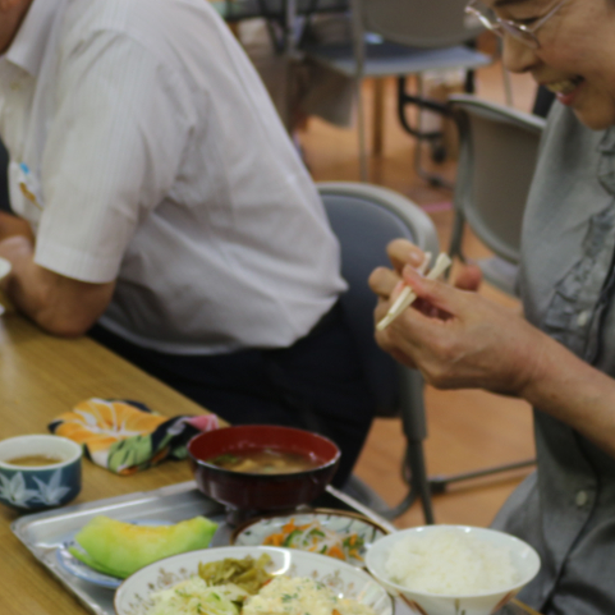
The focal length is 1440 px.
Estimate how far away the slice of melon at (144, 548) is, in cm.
115.5
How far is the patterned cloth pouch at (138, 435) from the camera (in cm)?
139.6
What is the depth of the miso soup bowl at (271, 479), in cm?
125.5
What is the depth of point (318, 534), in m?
1.196
